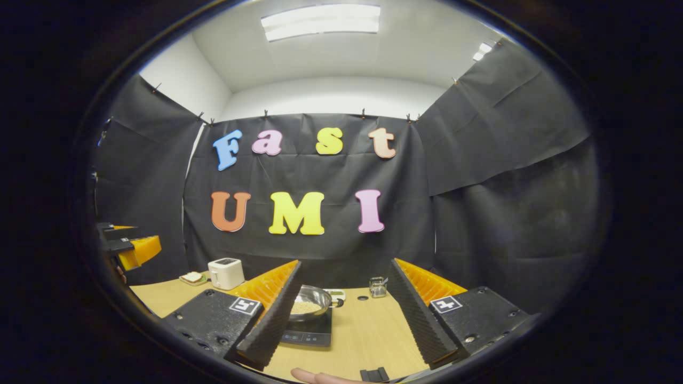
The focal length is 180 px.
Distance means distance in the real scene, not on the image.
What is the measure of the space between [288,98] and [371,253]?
6.919ft

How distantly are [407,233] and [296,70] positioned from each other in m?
2.87

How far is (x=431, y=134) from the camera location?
109.6 centimetres

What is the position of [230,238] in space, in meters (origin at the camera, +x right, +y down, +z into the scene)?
(-0.754, 0.323, 0.937)

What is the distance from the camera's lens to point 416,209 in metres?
1.07

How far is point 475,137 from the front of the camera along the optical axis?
67.0cm

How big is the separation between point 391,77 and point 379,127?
1885 mm

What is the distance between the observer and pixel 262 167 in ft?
3.80

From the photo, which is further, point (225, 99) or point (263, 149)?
point (225, 99)

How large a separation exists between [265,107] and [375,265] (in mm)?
2219

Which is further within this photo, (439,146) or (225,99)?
(225,99)

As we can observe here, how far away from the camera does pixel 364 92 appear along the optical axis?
183.5 centimetres

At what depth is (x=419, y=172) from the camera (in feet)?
3.79

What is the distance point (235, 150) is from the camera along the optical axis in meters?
1.12

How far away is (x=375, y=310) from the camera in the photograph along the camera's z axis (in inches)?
21.58

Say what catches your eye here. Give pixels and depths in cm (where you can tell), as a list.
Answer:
- white toaster (226,272): 63.0 cm
- small glass jar (378,286)
- induction cooktop (309,334)
- pot (308,302): 55.4 cm

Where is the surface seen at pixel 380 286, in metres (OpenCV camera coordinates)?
(0.182, 0.498, 0.712)

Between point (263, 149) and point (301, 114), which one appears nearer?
point (263, 149)
